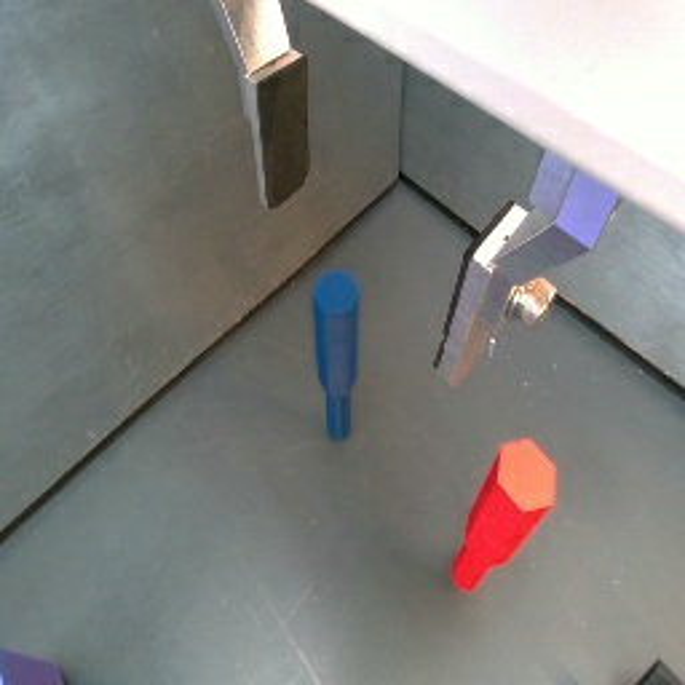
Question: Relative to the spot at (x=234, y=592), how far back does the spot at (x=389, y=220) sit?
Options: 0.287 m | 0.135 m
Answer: 0.135 m

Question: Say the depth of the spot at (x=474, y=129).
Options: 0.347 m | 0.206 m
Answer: 0.347 m

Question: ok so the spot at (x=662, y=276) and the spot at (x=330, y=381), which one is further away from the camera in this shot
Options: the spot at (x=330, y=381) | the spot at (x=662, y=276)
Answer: the spot at (x=662, y=276)

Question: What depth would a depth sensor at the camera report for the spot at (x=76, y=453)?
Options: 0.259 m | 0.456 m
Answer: 0.259 m

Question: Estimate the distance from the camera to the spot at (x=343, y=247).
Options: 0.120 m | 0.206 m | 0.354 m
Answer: 0.354 m

